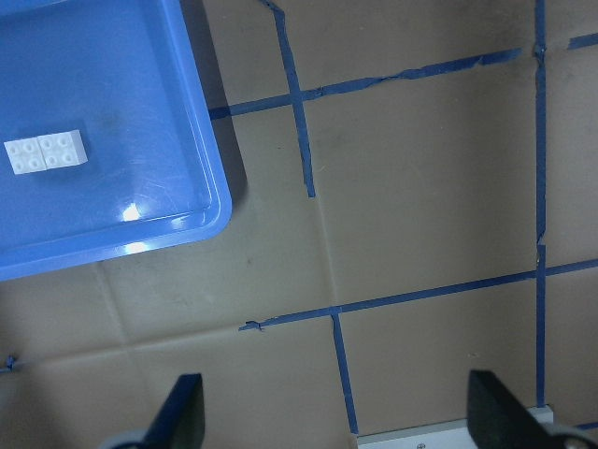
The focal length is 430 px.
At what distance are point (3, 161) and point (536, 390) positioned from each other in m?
0.67

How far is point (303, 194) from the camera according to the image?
0.46 meters

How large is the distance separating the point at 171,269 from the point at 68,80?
0.21m

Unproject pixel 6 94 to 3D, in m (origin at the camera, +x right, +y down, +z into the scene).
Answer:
(-0.283, -0.124, 0.415)

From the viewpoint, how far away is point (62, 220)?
1.502 ft

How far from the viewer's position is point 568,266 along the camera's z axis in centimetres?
49.0

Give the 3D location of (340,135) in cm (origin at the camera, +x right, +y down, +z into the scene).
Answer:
(4.0, -9.0, 43.6)

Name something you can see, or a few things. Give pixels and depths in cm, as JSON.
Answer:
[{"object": "blocks", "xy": [45, 152], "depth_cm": 41.5}]

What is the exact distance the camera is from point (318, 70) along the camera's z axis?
0.41 metres

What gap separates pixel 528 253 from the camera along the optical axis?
0.48 meters

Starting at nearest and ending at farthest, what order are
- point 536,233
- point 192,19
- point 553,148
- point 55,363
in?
point 192,19, point 553,148, point 536,233, point 55,363

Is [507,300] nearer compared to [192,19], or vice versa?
[192,19]

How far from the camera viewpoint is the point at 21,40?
399 mm

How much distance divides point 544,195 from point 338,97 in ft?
0.80

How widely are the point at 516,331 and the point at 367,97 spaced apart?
329 mm

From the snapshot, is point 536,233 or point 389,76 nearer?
point 389,76

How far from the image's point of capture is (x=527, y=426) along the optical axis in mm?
110

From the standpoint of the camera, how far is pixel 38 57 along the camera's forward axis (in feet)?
1.32
